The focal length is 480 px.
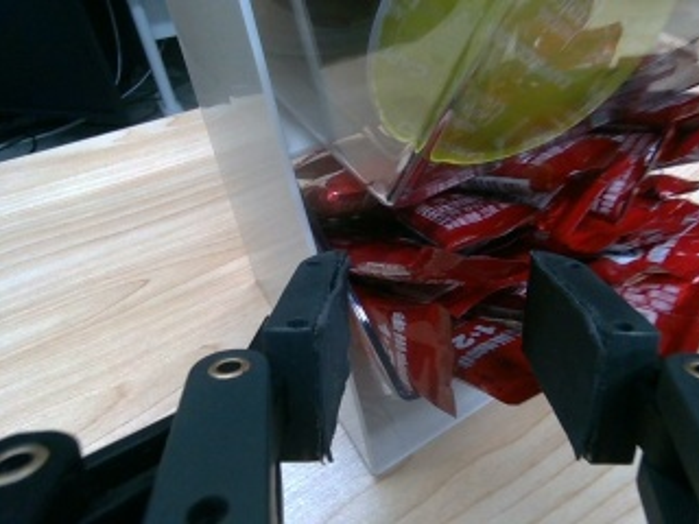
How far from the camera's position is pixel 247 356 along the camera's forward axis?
7.3 centimetres

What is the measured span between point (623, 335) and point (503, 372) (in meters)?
0.03

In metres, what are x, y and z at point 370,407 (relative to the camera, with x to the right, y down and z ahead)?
(0.008, 0.051, 0.166)

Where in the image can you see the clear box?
(256, 197)

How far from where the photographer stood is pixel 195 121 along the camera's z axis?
38.6cm

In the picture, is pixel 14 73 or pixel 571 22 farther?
pixel 14 73

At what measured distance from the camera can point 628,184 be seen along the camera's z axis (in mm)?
109

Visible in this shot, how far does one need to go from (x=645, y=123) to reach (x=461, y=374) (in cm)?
7.6

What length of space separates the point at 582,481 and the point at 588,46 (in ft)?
0.54

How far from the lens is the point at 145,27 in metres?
1.48

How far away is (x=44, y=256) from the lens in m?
0.29

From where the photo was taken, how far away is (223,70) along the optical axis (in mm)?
133

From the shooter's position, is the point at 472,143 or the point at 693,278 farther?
the point at 693,278

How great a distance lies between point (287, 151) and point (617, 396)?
8.4 cm

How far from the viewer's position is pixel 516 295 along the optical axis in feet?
0.35

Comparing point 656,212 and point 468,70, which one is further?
point 656,212

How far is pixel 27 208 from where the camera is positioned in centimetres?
31.8

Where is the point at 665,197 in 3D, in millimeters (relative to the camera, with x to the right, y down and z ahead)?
(102, -21, 144)
